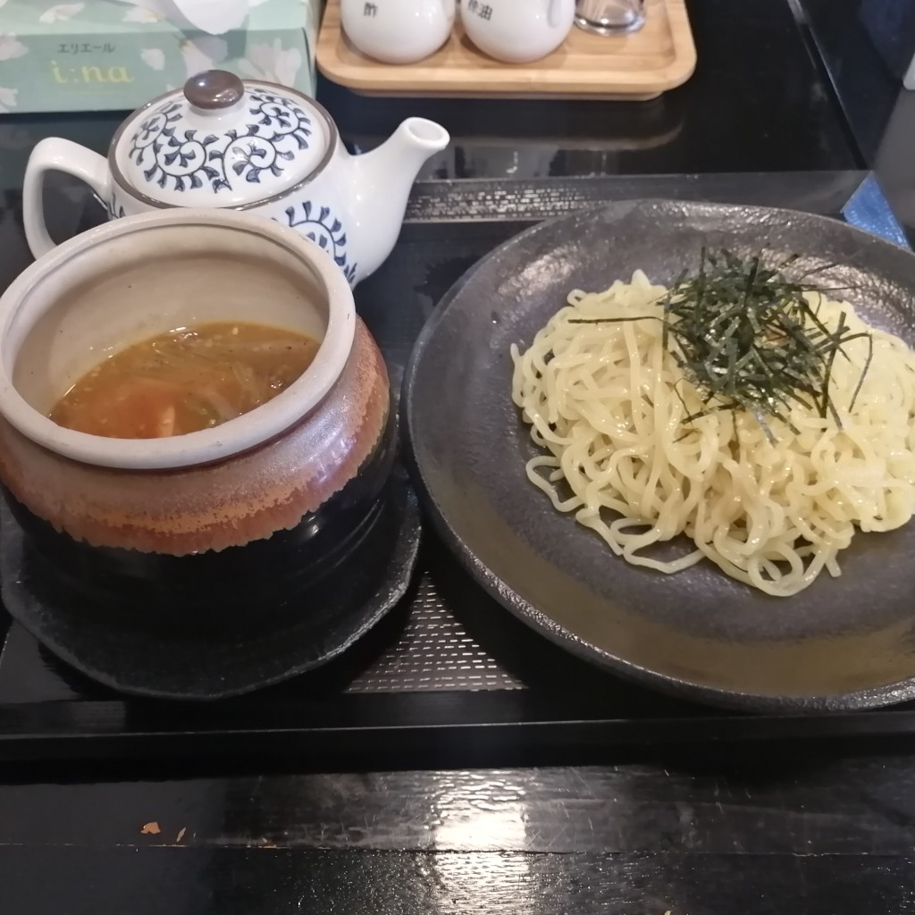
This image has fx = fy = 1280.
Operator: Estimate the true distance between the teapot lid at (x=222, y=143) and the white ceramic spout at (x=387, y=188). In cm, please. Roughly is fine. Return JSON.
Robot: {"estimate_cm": 7}
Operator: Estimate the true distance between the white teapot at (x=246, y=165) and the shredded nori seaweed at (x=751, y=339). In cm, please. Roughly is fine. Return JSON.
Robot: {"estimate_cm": 21}
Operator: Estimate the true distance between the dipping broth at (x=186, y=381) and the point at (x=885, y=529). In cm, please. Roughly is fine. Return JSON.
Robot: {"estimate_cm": 27}
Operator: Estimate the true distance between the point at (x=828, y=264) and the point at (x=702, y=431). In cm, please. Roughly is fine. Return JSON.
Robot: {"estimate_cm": 12}
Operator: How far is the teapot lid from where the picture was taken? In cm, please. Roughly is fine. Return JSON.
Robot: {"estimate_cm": 51}
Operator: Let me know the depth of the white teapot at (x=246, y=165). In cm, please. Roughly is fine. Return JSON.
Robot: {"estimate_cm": 50}
